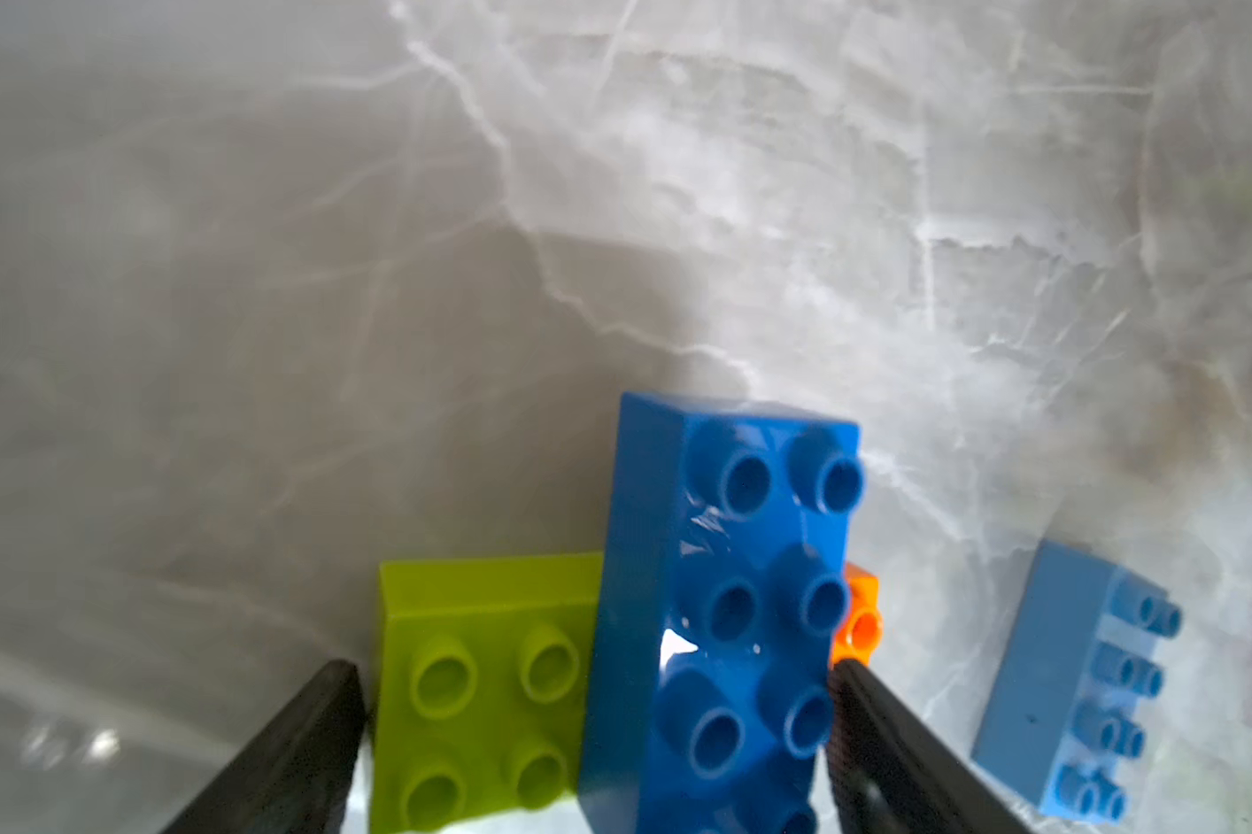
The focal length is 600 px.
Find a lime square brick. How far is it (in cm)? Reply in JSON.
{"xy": [485, 622], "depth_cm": 8.7}
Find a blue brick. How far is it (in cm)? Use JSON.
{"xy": [733, 479], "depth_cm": 8.2}
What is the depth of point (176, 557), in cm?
8.9
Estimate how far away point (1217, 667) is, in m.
0.227
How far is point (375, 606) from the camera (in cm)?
10.1
